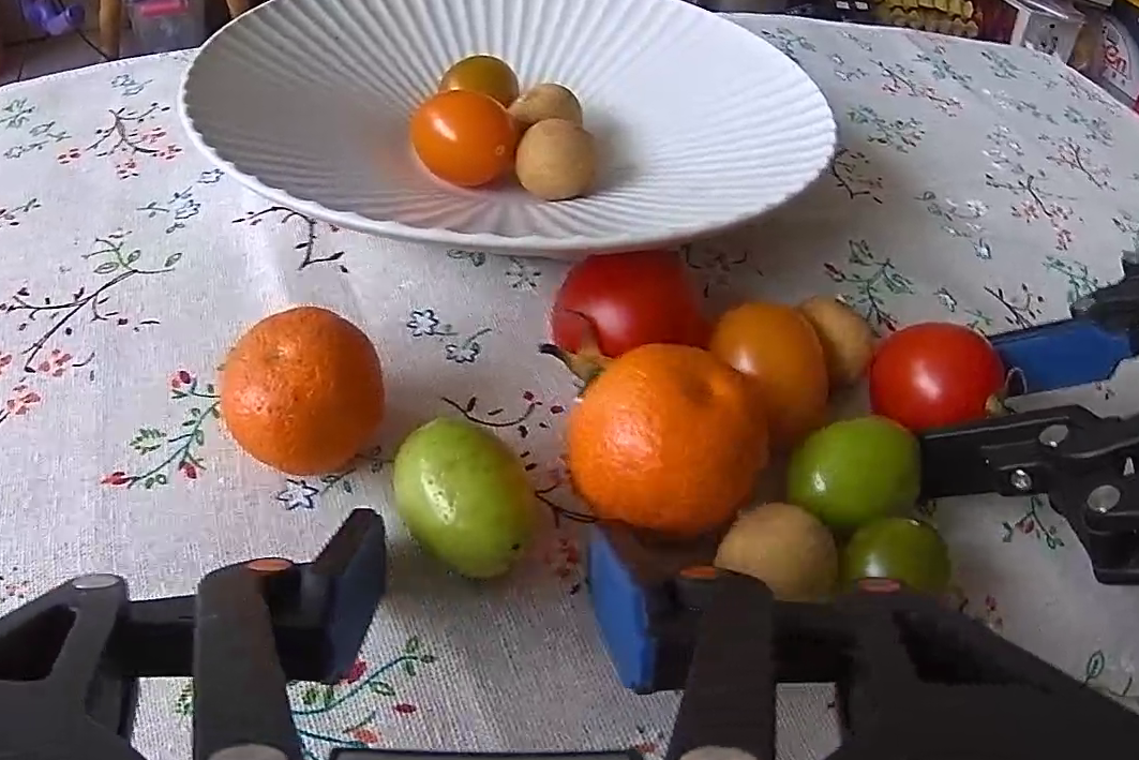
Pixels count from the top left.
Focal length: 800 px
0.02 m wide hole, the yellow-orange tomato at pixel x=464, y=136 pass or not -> No.
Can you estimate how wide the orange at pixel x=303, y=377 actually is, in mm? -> 35 mm.
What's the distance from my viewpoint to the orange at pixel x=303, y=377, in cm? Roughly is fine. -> 16 cm.
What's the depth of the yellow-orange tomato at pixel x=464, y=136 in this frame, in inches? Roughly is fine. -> 9 in.
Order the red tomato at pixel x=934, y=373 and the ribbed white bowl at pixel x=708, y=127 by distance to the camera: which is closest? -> The red tomato.
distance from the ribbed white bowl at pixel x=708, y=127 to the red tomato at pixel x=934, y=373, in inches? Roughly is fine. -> 5 in.
